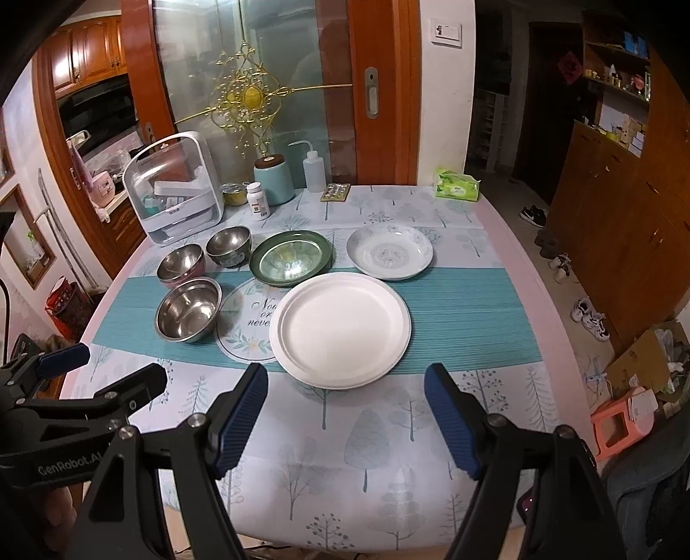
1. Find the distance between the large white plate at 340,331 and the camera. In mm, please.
425 millimetres
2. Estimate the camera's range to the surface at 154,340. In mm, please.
427 millimetres
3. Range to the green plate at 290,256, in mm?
549 millimetres
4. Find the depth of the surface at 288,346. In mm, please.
409 millimetres
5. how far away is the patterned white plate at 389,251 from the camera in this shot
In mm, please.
538 millimetres
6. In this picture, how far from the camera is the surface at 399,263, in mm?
512 millimetres
